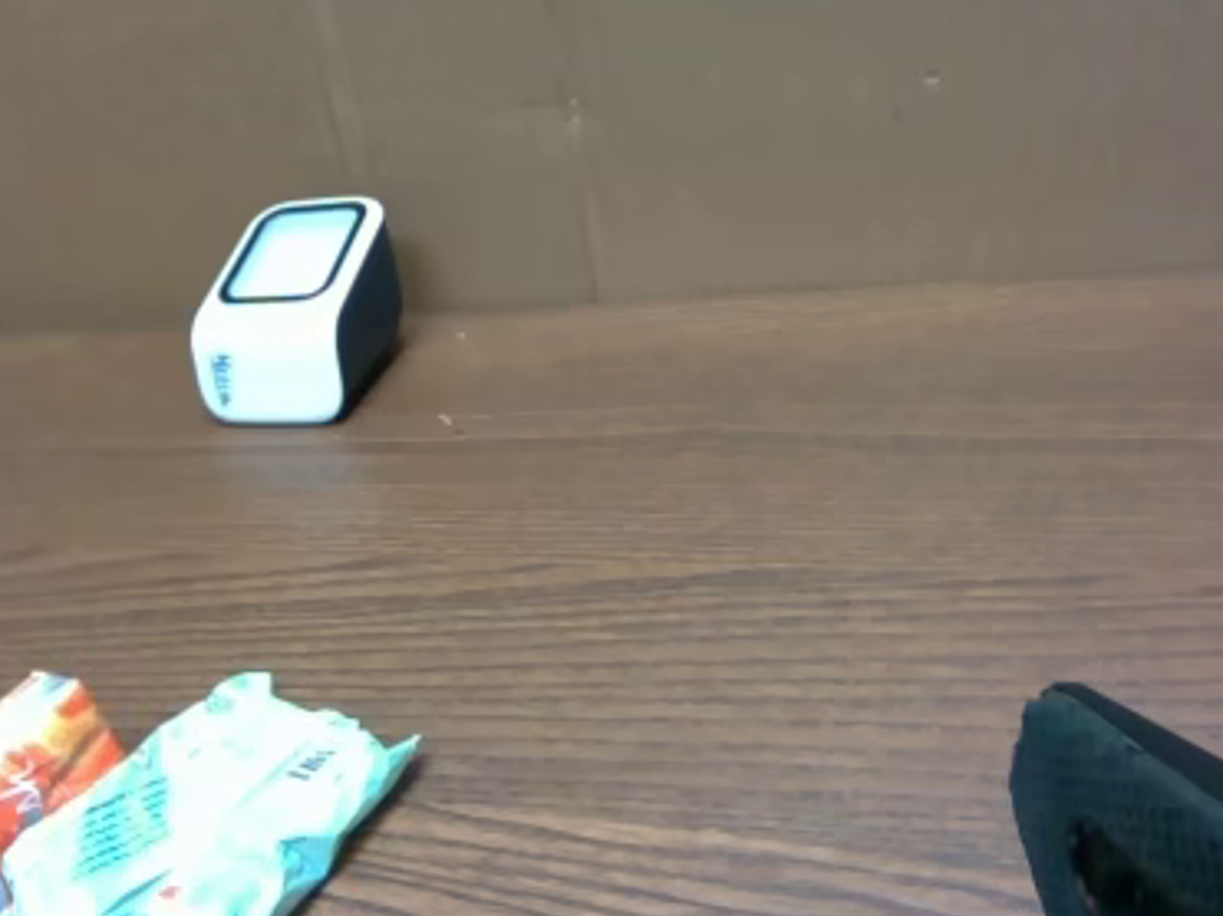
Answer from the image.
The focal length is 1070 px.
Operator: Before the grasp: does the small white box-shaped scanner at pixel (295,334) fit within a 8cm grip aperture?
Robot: no
